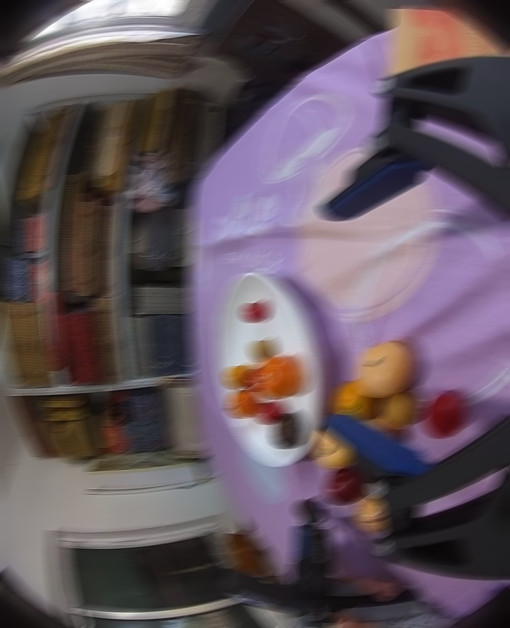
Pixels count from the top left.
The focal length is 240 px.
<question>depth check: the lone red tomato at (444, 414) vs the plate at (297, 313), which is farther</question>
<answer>the plate</answer>
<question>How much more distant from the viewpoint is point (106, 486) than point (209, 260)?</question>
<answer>roughly 0.520m</answer>
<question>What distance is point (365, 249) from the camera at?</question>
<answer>roughly 0.183m</answer>
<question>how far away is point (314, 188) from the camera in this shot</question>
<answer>roughly 0.228m</answer>
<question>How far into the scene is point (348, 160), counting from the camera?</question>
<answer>roughly 0.181m</answer>
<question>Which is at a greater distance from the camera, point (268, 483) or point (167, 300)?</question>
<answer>point (167, 300)</answer>
